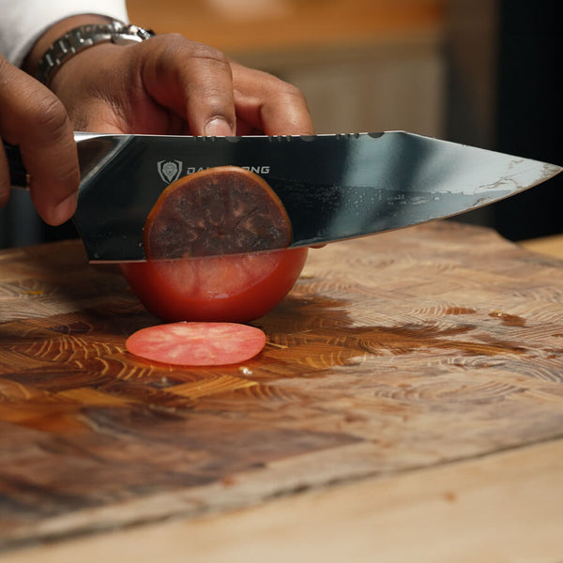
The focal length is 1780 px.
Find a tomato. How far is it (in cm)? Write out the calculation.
Location: (216, 285)
Endpoints: (133, 291), (296, 278)
Size in pixels = sqrt((296 - 133)**2 + (291 - 278)**2) = 164 px
True size ~ 7.3 cm
Depth = focal length * true size / size in pixels = 1780 * 7.3 / 164 = 79.2 cm
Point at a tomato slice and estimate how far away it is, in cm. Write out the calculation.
Location: (197, 343)
Endpoints: (127, 344), (265, 342)
Size in pixels = sqrt((265 - 127)**2 + (344 - 342)**2) = 138 px
True size ~ 5.9 cm
Depth = focal length * true size / size in pixels = 1780 * 5.9 / 138 = 76.1 cm
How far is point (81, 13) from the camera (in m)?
0.92
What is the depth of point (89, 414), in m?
0.69
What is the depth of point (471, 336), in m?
0.79
